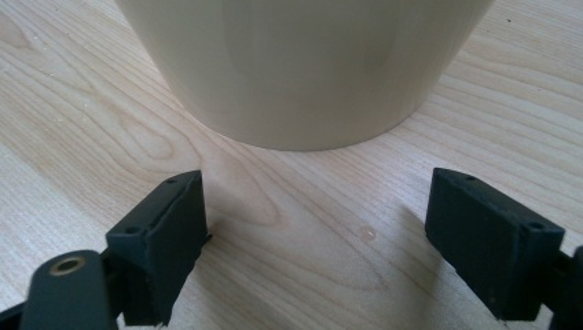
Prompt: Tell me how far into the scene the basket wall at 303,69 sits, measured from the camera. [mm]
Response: approximately 76 millimetres

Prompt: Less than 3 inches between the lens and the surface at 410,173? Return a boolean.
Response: false

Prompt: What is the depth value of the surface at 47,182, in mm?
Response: approximately 110 millimetres

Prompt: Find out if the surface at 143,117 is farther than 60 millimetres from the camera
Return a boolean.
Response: true

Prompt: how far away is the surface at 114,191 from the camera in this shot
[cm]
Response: approximately 10.9 centimetres

